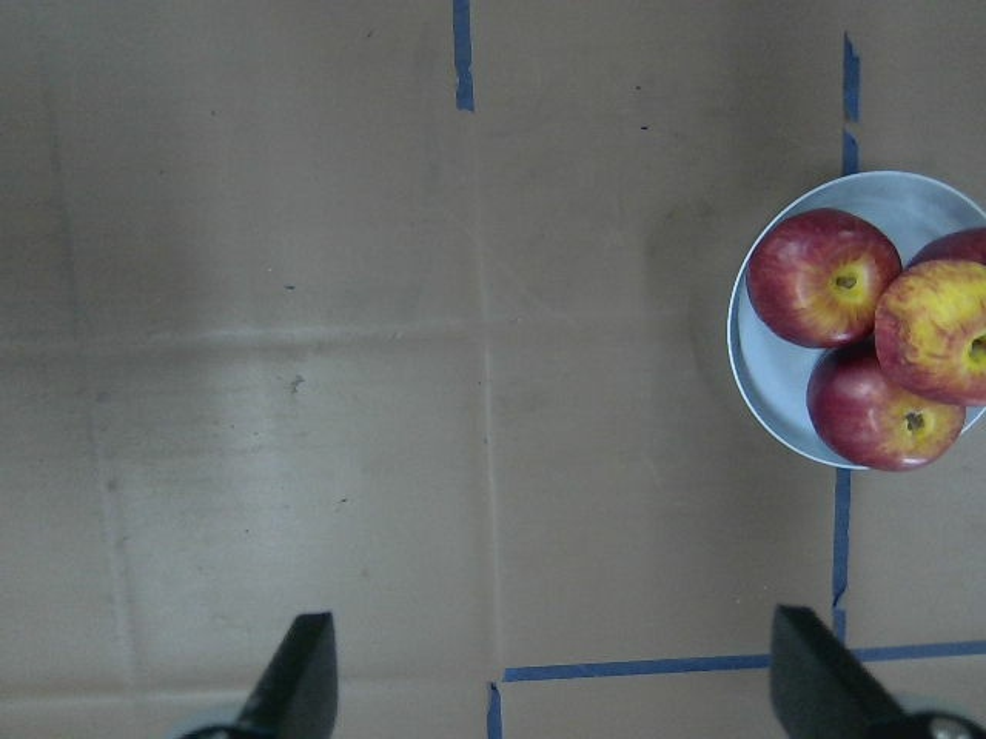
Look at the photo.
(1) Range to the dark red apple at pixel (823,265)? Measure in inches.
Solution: 14.9 inches.
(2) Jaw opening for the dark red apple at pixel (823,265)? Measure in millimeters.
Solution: 69 millimeters.
